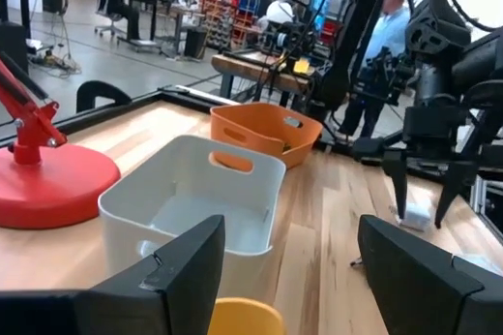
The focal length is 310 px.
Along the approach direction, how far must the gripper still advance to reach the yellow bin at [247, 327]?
5.0 cm
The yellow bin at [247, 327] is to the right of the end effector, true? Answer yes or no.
No
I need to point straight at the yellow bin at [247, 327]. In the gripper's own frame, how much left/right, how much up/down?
Left: 2.4 cm and down: 9.4 cm
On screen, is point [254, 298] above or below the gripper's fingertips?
Below
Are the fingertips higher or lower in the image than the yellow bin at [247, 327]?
Higher
